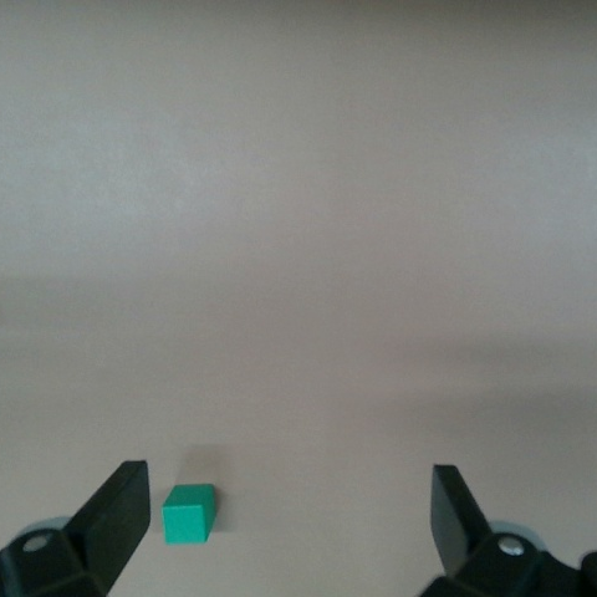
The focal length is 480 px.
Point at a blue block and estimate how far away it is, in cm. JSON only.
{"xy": [188, 510], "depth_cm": 55.7}
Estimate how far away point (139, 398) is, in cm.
59.1
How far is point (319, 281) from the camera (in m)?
0.573
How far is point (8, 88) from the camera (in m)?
0.538
